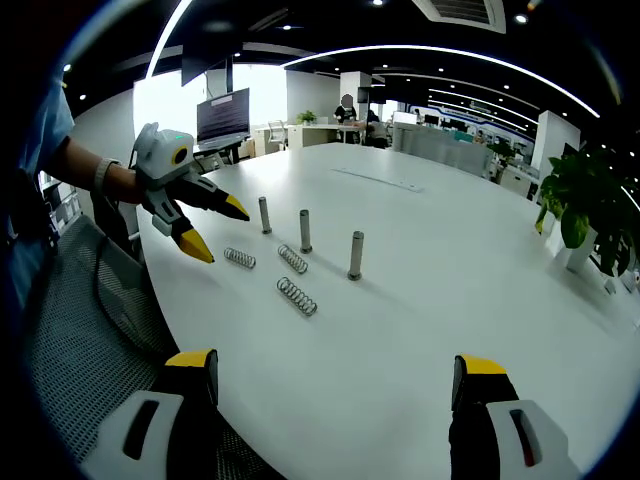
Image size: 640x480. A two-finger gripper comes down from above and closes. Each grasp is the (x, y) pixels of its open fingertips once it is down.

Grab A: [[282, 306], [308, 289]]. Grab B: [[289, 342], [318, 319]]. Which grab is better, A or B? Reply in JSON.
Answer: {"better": "A", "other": "misses"}

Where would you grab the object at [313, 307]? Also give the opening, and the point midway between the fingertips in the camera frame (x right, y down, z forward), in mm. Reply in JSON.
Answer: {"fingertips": [[281, 311], [314, 288]], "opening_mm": 46, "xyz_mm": [-33, 46, 217]}

